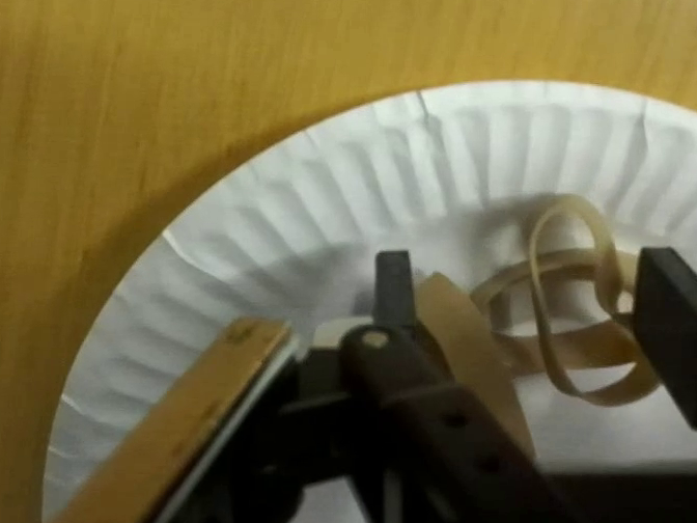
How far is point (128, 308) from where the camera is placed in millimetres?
181

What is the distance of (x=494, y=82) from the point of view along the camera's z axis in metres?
0.163

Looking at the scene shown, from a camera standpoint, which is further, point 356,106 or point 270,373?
point 356,106

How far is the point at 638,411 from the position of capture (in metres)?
0.195

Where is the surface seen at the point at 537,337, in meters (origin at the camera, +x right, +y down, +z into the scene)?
(0.047, 0.019, 0.186)

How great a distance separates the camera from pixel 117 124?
177 millimetres

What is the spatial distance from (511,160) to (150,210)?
86 mm

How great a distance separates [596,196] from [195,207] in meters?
0.092

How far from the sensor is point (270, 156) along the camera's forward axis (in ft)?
0.549

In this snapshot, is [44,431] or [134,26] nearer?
[134,26]

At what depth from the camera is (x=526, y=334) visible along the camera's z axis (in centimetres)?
18.8

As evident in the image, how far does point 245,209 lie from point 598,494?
0.348ft

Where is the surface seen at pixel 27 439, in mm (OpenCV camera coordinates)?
(-82, 45, 204)

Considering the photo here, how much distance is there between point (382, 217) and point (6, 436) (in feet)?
0.369

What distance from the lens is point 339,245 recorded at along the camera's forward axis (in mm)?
181

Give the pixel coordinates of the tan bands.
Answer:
(587, 347)

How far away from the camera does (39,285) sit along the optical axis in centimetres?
19.0
